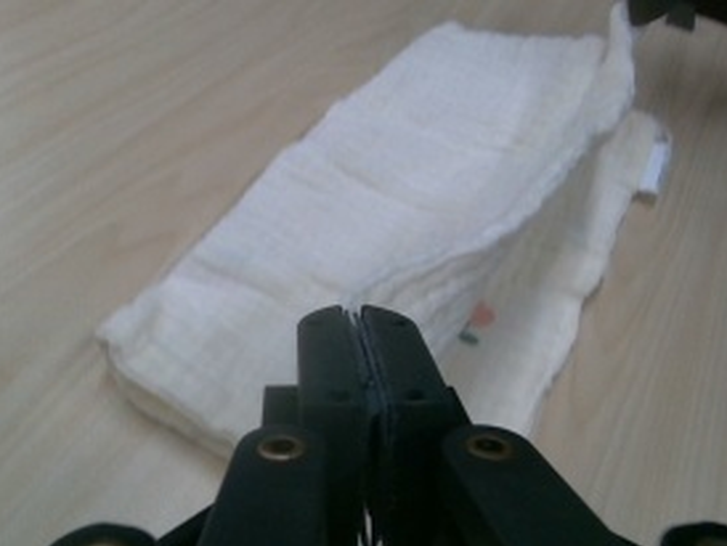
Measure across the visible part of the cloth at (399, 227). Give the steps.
Physical span ≈ 14.5 cm
Endpoints: (308, 134), (548, 381)
Span in the image = sqrt((548 - 308)^2 + (381 - 134)^2) = 344 px
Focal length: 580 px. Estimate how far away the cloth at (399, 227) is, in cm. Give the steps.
Distance from the camera = focal length * physical span / span in the image = 580 * 14.5 / 344 = 24.4 cm
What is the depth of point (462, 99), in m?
0.27
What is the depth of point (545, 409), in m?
0.20
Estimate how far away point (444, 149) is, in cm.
25.5
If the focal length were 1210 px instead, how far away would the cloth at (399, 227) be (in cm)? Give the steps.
Distance from the camera = focal length * physical span / span in the image = 1210 * 14.5 / 344 = 51.0 cm
